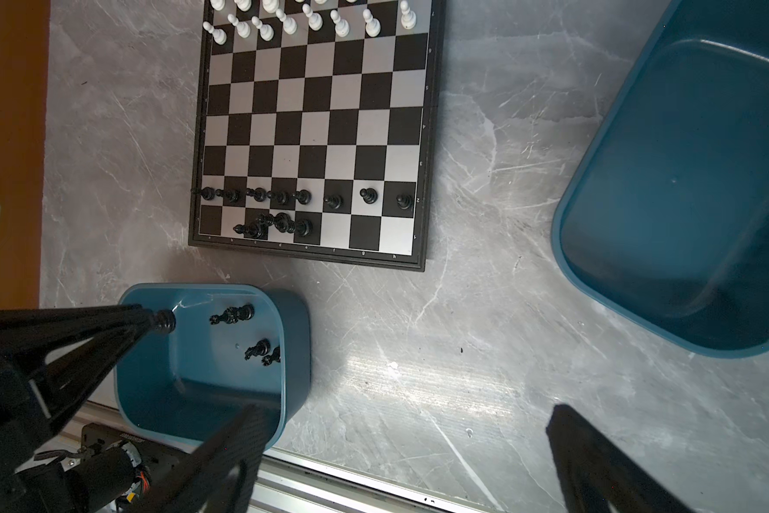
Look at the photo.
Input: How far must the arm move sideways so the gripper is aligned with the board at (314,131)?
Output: For the board at (314,131): 0.100 m left.
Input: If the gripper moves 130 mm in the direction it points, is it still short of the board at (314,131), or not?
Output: Yes
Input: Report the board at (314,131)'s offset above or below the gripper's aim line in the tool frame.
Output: You'd move 0.053 m up.
